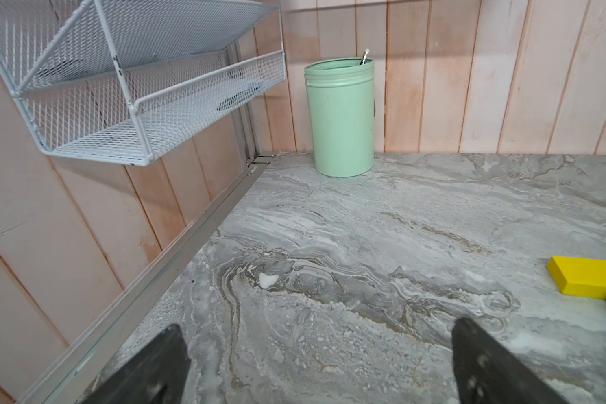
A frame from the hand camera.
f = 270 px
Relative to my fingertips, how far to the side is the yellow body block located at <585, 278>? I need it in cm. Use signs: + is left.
-22.8
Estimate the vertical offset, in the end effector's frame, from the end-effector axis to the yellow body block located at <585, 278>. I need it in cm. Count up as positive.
-9.0
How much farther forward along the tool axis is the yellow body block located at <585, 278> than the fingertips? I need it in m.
0.109
